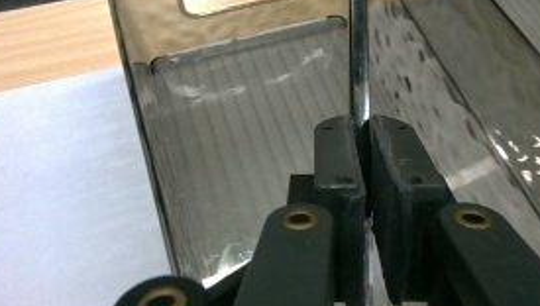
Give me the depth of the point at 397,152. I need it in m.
approximately 0.081 metres
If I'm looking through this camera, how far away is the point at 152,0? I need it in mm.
approximately 262 millimetres
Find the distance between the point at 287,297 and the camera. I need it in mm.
approximately 53 millimetres
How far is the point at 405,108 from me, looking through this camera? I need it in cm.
approximately 26.4 centimetres
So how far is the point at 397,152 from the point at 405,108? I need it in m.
approximately 0.195 metres
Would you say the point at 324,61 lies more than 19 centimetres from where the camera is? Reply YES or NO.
YES
